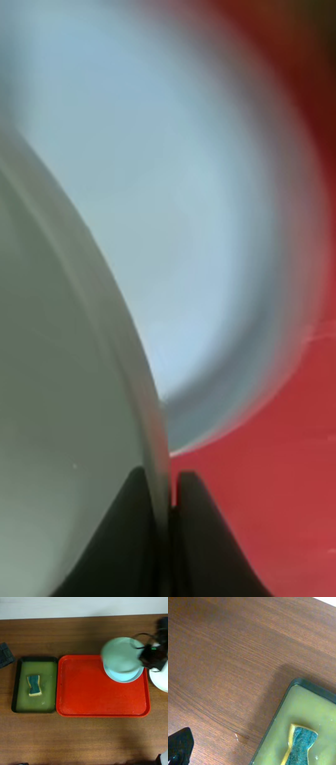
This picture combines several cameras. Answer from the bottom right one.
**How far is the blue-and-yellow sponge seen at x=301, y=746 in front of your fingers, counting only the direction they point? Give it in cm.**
15.4

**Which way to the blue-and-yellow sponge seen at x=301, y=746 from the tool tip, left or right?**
right

